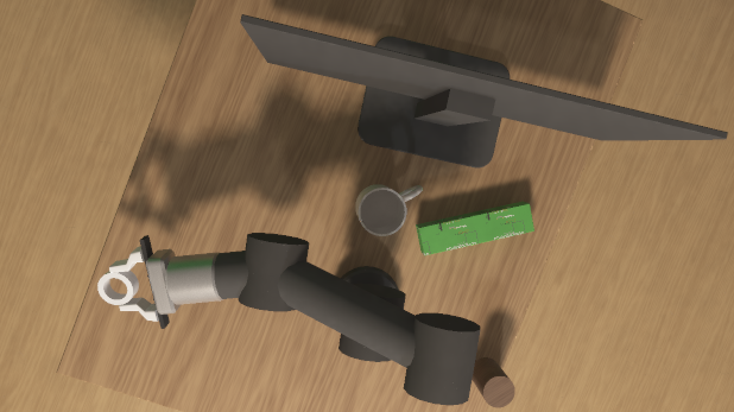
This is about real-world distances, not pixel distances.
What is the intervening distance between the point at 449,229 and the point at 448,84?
32.9 centimetres

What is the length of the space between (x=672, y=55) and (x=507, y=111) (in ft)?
4.490

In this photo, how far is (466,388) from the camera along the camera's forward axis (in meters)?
0.778

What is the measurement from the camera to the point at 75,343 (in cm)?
103.6

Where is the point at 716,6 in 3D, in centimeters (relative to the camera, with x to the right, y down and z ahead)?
(107.5, -61.3, 196.0)

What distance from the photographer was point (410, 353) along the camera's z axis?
78.4cm

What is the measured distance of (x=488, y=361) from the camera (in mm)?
1061

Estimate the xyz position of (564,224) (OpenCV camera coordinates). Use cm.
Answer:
(60.8, 5.9, 199.2)

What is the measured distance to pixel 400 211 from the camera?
1.012 metres

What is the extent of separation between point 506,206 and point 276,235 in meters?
0.374

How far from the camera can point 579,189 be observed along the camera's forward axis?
1.985 metres

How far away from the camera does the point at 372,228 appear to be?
1017 mm

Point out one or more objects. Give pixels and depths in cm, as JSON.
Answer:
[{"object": "monitor", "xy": [450, 96], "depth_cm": 75.8}, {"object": "mug", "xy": [384, 208], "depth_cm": 104.3}, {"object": "cylinder", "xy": [493, 382], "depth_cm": 99.4}, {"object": "box", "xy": [474, 228], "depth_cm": 102.1}]

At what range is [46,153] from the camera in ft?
6.153

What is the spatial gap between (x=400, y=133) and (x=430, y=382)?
0.413m
